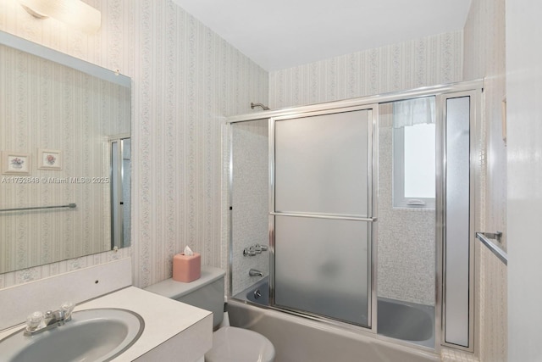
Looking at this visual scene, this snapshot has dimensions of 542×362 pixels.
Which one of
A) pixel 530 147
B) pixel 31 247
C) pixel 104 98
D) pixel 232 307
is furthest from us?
pixel 232 307

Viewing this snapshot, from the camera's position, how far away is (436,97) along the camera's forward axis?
149 centimetres

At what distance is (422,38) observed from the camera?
7.23 feet

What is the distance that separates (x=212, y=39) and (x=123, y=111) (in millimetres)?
1031

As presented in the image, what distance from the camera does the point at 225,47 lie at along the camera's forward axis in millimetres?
2234

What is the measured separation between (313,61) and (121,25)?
173cm

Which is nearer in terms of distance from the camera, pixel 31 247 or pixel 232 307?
pixel 31 247

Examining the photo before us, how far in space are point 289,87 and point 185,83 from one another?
126 cm

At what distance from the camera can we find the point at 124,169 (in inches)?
57.3

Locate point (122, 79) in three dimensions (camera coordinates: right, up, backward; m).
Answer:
(-0.79, 0.54, -1.44)

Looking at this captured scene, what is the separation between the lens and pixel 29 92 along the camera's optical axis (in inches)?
43.3

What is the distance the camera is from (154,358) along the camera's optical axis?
2.91 feet

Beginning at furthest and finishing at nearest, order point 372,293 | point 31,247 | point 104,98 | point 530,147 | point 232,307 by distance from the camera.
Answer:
point 232,307 > point 372,293 > point 104,98 > point 31,247 > point 530,147

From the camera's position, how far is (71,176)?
123cm

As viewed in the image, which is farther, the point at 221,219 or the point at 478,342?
the point at 221,219

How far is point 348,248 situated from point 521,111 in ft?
4.83

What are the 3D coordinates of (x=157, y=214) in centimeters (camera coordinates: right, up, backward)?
(-69, -20, -165)

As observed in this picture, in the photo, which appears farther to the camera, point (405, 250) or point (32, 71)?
point (405, 250)

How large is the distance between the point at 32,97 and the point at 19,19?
12.1 inches

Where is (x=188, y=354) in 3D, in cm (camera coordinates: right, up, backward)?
(-31, -65, -102)

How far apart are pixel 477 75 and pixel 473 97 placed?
29 centimetres

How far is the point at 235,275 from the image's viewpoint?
2.31 m

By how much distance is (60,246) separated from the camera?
1.20 metres
